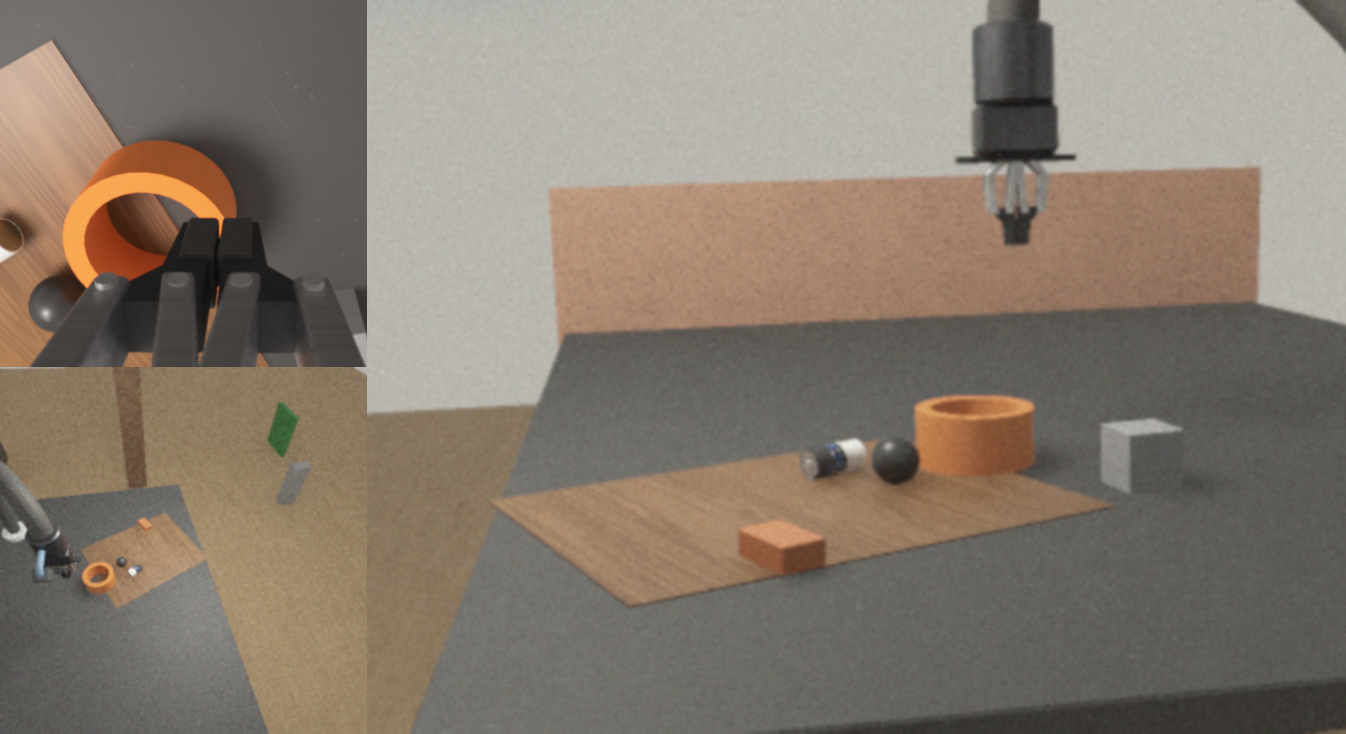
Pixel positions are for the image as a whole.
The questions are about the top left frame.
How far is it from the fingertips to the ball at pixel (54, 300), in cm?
23.7
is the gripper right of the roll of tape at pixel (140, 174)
yep
